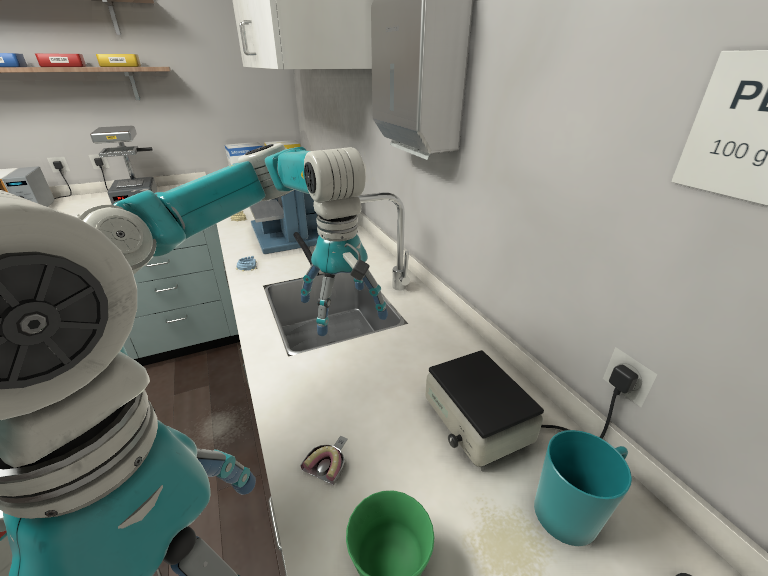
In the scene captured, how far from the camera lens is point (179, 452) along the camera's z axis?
0.621ft

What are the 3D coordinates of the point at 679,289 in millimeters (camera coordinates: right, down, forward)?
(443, 2, 569)

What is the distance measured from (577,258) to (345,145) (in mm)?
1331

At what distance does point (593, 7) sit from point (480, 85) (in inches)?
11.46

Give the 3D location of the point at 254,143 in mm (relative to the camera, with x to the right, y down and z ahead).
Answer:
(-808, -901, 2370)

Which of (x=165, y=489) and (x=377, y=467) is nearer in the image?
(x=165, y=489)

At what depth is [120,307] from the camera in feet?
0.440

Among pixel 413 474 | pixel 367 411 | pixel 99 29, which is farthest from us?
pixel 99 29

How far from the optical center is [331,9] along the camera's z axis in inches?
46.64

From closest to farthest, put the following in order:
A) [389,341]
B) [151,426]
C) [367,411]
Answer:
[151,426] → [367,411] → [389,341]

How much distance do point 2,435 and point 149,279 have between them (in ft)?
7.150

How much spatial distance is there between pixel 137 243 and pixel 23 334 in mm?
492

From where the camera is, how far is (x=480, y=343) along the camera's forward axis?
102.7 centimetres

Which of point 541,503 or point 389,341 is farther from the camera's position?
point 389,341

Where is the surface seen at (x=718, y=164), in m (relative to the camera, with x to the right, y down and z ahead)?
(0.432, -0.159, 0.490)

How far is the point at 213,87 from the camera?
2.224 m

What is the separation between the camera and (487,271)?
98.8cm

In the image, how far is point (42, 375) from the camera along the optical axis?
0.382ft

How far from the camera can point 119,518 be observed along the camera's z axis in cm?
15.9

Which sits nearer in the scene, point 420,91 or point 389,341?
point 420,91

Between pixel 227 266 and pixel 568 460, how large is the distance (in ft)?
4.066

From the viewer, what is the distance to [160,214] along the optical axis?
569mm

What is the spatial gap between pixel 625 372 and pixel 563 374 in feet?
0.552
